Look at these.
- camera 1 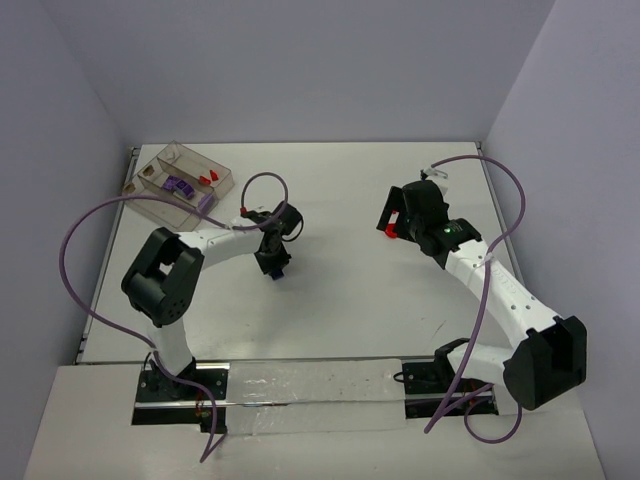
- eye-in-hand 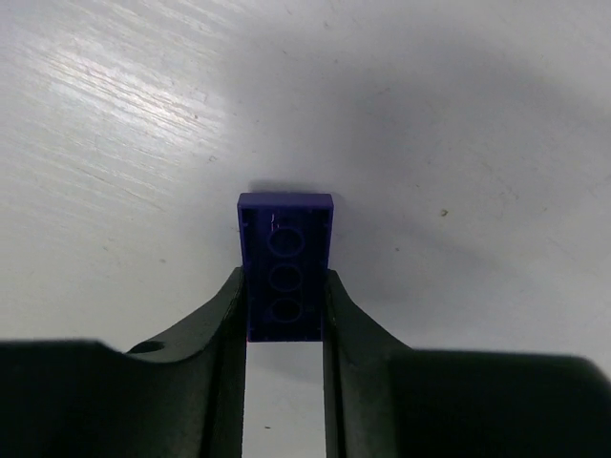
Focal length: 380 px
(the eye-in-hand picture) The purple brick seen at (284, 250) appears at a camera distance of 0.13 m.
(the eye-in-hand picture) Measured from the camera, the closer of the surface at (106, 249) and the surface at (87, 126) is the surface at (87, 126).
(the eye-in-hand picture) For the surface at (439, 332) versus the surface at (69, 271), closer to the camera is the surface at (69, 271).
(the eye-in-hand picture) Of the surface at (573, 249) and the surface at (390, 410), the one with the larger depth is the surface at (573, 249).
